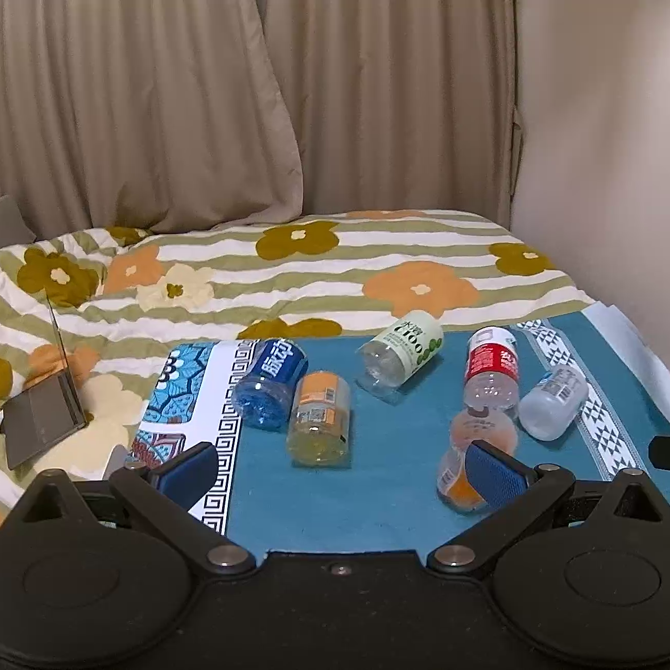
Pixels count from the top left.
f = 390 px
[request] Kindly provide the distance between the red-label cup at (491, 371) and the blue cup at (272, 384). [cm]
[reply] 22.4 centimeters
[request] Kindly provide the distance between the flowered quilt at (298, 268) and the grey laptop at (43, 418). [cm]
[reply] 76.1 centimeters
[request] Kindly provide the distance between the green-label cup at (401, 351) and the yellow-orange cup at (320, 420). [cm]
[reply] 12.7 centimeters
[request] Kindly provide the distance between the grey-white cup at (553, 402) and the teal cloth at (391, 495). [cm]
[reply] 18.6 centimeters
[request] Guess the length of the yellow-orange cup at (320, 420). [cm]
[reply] 9.6 centimeters
